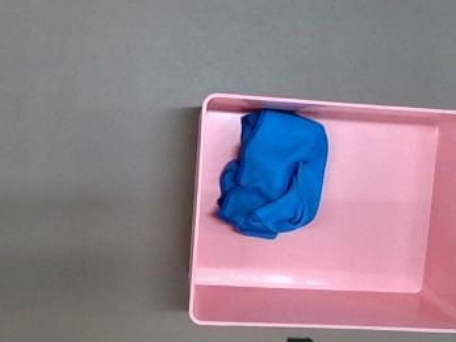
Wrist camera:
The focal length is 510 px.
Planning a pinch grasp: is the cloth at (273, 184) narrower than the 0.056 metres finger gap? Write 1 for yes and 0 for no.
0
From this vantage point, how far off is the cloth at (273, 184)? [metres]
about 0.583 metres
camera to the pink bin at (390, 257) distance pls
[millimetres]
about 647 millimetres
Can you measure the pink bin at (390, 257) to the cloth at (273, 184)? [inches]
about 7.9 inches
